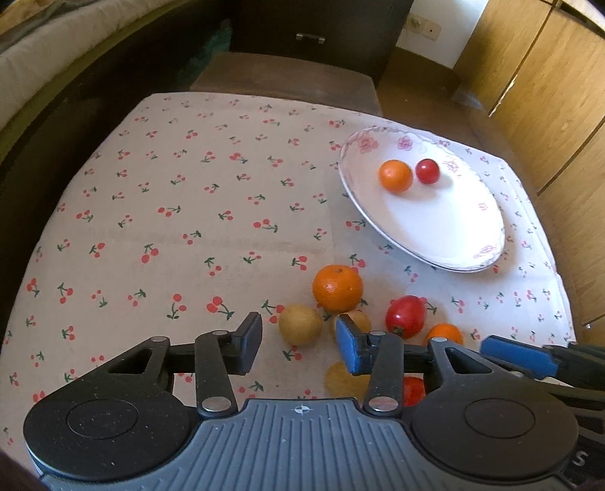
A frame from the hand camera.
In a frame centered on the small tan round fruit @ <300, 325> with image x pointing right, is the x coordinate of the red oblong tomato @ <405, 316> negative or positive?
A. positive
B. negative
A
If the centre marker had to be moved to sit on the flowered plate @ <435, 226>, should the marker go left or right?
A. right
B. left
A
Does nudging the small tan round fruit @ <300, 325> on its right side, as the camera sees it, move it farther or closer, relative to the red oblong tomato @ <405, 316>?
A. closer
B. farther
B
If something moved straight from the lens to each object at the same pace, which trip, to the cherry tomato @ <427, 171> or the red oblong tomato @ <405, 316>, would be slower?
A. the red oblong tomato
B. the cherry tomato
B
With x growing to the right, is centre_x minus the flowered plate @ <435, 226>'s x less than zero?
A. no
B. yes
B
